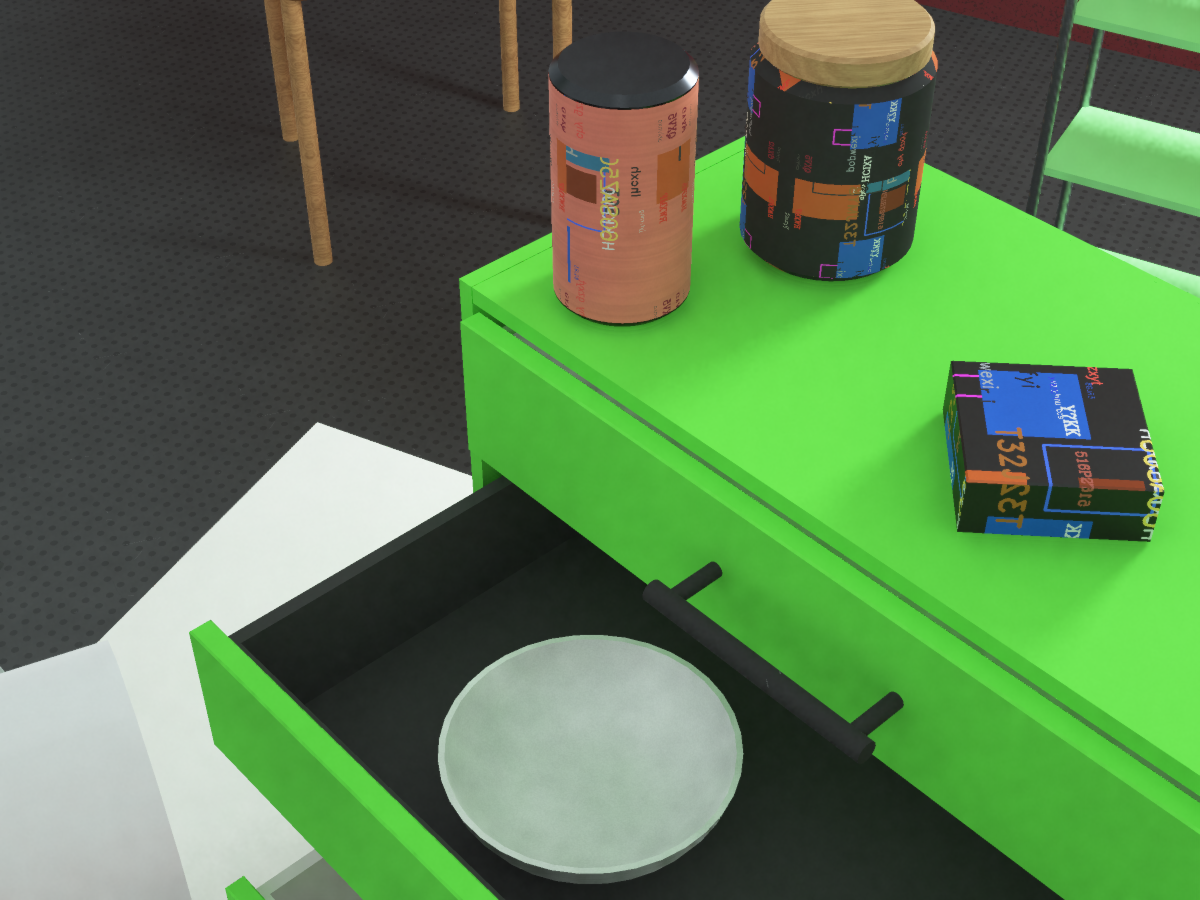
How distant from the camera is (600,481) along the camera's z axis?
79.9 centimetres

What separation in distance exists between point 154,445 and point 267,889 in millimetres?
1423

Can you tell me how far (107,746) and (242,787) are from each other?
640 mm

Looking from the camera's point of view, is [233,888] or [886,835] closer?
[886,835]

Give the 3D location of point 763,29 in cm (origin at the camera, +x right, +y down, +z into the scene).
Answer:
(7.4, -19.2, 78.1)

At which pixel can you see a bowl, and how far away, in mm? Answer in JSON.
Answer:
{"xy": [590, 758], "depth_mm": 845}

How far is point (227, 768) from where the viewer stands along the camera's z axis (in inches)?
43.39

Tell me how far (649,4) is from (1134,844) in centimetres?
281.6

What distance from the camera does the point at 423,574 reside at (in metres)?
0.892

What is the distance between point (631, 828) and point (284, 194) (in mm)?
2093

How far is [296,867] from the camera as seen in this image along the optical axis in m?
0.950

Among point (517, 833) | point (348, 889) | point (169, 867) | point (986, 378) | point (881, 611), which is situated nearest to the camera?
point (169, 867)

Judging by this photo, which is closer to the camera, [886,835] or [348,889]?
[886,835]

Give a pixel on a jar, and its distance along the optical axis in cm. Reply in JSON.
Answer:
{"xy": [836, 134], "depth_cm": 77.6}

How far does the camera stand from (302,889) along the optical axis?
3.139ft

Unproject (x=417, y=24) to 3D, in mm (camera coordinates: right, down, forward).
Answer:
(-341, -794, 3201)

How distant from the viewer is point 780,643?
74.6cm

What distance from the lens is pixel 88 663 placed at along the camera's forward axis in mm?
495

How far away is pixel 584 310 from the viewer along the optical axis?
31.58 inches
